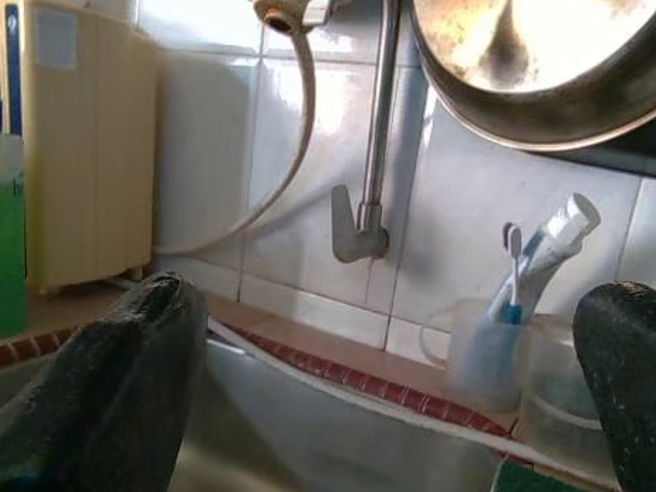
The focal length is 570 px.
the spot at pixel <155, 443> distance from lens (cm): 7.6
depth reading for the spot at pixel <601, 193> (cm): 46.6
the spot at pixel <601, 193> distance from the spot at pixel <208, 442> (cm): 45.1
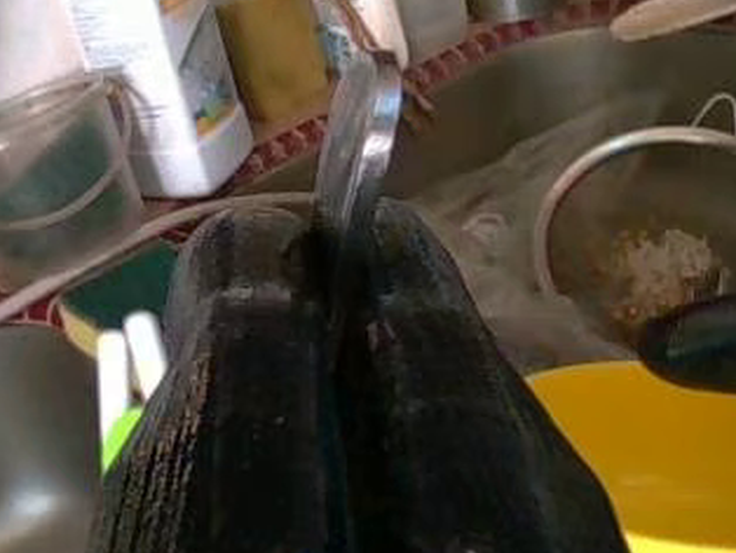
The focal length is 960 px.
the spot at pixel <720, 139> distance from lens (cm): 65.8
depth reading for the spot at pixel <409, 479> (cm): 6.3
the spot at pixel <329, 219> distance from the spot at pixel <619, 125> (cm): 68.2
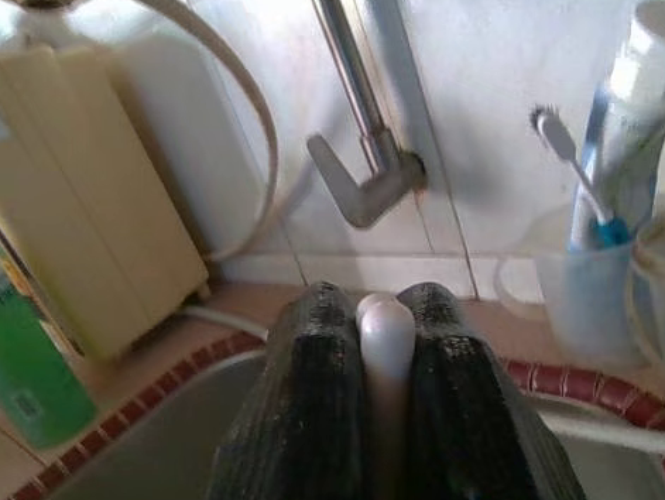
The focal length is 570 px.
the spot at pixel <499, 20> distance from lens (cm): 32.9
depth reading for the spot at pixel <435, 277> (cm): 46.1
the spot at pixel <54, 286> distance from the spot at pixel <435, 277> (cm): 33.2
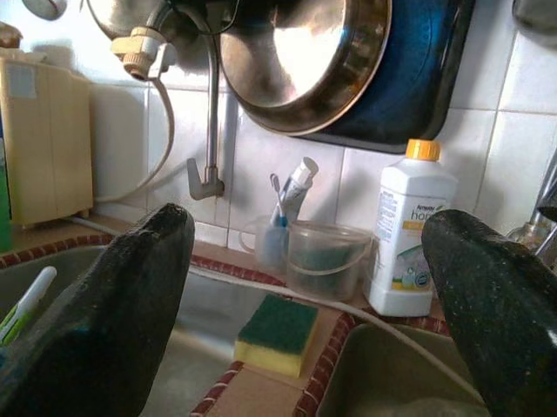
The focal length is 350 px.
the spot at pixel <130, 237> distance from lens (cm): 7.4
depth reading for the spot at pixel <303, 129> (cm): 51.9
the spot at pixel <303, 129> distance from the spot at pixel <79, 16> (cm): 54.6
